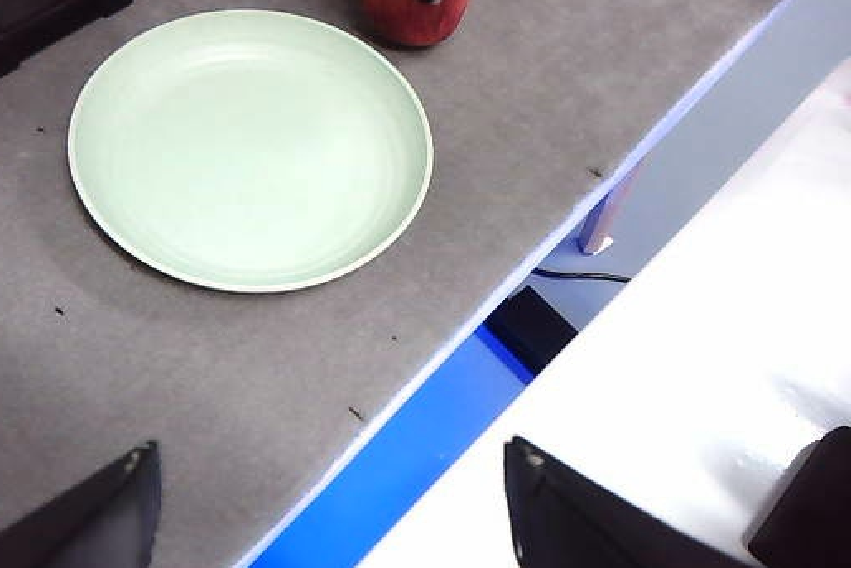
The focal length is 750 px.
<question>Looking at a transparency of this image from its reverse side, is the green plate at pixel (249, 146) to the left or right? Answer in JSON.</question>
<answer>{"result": "right"}</answer>
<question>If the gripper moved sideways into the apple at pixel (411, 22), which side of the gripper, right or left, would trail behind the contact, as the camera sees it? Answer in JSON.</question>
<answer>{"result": "left"}</answer>
